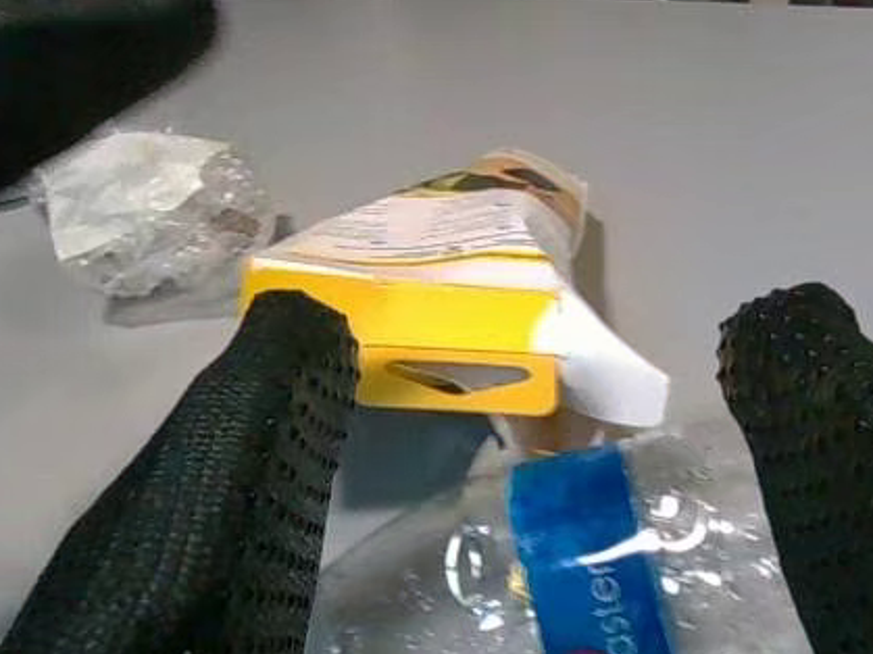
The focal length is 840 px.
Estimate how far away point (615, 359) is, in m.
0.20
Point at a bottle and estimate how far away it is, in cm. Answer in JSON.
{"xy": [582, 609], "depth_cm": 15.3}
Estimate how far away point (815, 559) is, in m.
0.08
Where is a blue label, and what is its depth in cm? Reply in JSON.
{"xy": [574, 517], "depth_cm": 16.1}
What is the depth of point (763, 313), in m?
0.10
